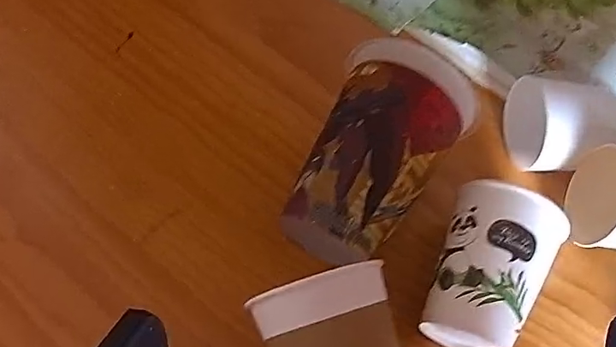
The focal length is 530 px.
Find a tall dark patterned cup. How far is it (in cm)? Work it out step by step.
Location: (376, 152)
Opposite edges: (327, 115), (423, 188)
Size in pixels = √((423 − 327)² + (188 − 115)²) = 121 px
True size ≈ 6.6 cm
Depth = focal length × true size ÷ size in pixels = 530 × 6.6 ÷ 121 = 28.9 cm
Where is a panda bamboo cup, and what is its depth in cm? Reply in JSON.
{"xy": [495, 267], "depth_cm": 26.5}
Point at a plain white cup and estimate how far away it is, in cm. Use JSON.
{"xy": [559, 122], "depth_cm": 34.1}
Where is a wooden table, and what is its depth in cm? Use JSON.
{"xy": [38, 147], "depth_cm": 28.5}
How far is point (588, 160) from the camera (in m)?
0.35
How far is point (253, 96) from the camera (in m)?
0.35
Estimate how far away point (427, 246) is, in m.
0.33
